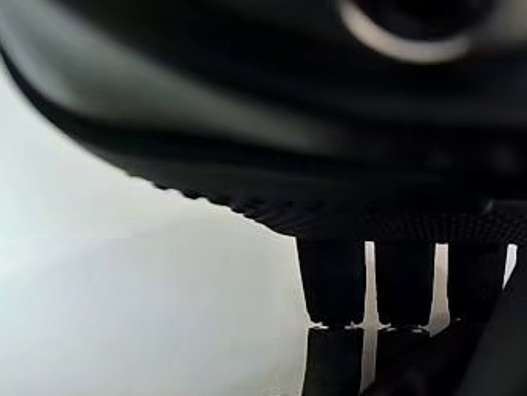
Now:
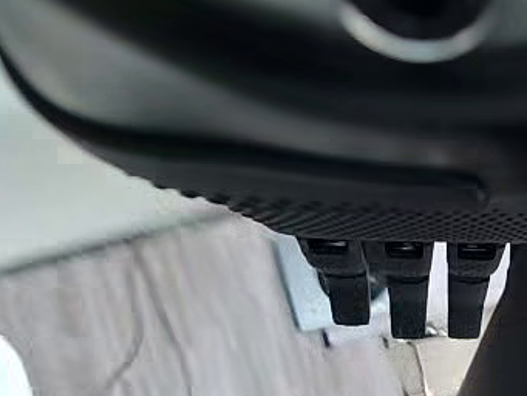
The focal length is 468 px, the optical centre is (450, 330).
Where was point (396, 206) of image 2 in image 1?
on the gripper
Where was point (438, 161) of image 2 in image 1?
on the gripper
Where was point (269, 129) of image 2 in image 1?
on the gripper
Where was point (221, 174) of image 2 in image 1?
on the gripper
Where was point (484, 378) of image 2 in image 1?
on the gripper
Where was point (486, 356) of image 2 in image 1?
on the gripper
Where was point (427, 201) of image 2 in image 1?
on the gripper
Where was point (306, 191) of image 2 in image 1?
on the gripper
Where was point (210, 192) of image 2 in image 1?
on the gripper
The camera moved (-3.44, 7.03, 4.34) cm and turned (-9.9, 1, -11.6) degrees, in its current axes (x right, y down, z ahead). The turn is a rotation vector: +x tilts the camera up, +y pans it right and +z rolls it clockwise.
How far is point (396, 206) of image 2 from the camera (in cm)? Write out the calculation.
Same point in image 1: it moves with the camera, so can't triangulate
Estimated depth: about 6.9 cm
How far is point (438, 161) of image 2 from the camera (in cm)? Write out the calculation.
Same point in image 1: it moves with the camera, so can't triangulate
Estimated depth: about 5.8 cm
